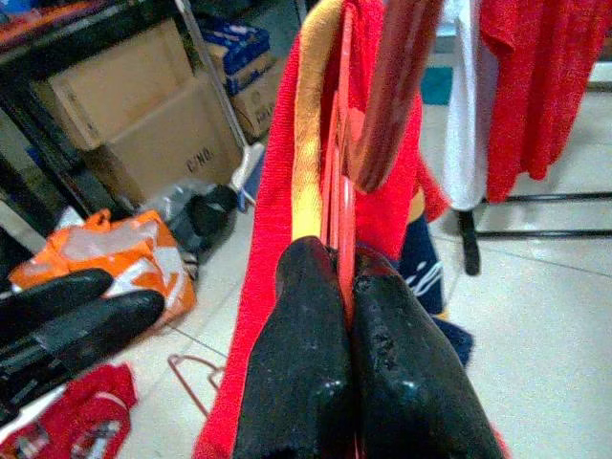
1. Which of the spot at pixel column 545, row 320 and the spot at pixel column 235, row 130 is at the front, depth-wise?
The spot at pixel column 545, row 320
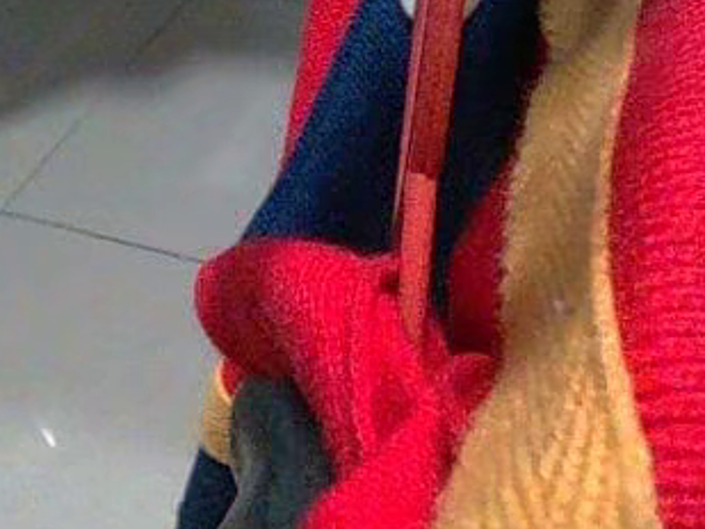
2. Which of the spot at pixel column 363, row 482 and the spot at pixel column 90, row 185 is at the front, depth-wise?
The spot at pixel column 363, row 482
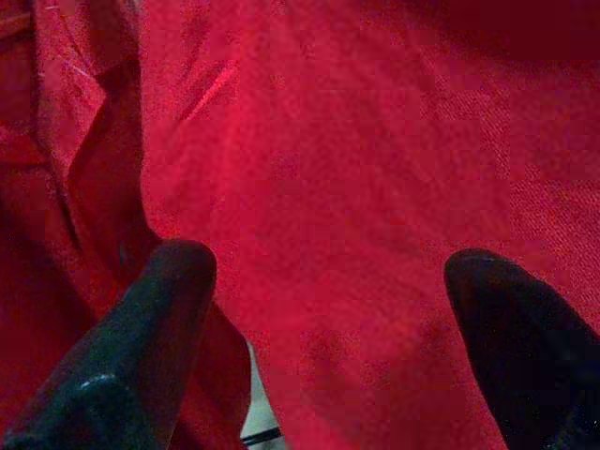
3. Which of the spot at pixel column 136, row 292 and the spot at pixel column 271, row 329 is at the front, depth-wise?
The spot at pixel column 136, row 292
